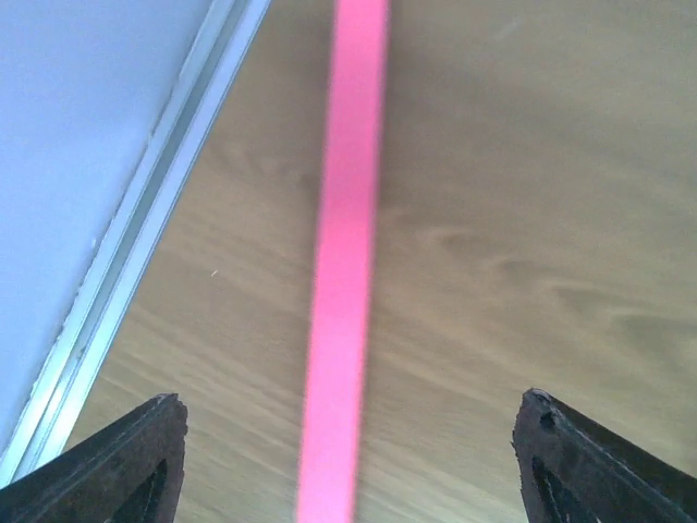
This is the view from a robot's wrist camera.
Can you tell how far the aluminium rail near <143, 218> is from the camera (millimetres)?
The camera is 202 mm from the aluminium rail near <143, 218>.
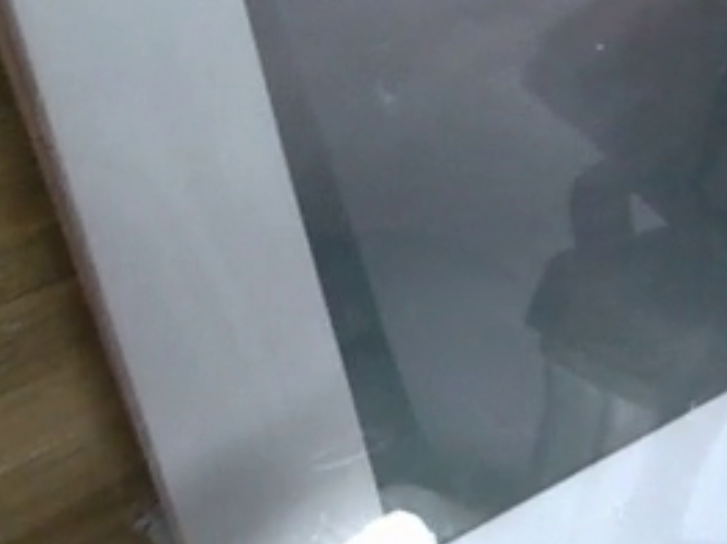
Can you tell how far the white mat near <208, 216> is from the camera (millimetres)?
The camera is 123 mm from the white mat near <208, 216>.
